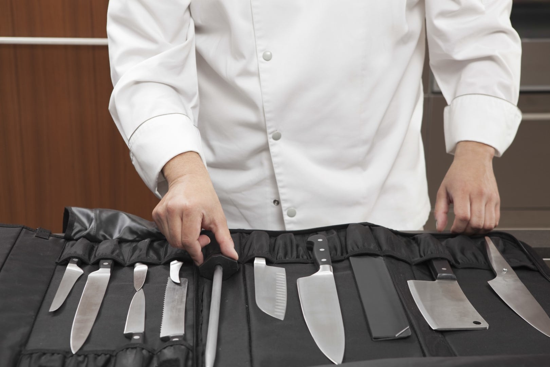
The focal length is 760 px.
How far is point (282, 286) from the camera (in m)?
1.071
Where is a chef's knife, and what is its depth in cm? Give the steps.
Pixel: (90, 304)
Edge pixels: (72, 351), (107, 259)
Size in pixels = √((107 − 72)² + (351 − 259)²) = 98 px
Physical size ≈ 13.3 cm
Distance from the camera = focal length × physical size ÷ size in pixels = 760 × 13.3 ÷ 98 = 103.1 cm
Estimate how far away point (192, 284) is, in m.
1.074
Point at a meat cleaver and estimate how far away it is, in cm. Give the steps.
Pixel: (445, 301)
Edge pixels: (429, 264), (470, 329)
Size in pixels = √((470 − 429)² + (329 − 264)²) = 77 px
Physical size ≈ 10.7 cm
Distance from the camera = focal length × physical size ÷ size in pixels = 760 × 10.7 ÷ 77 = 105.6 cm
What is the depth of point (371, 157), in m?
1.370
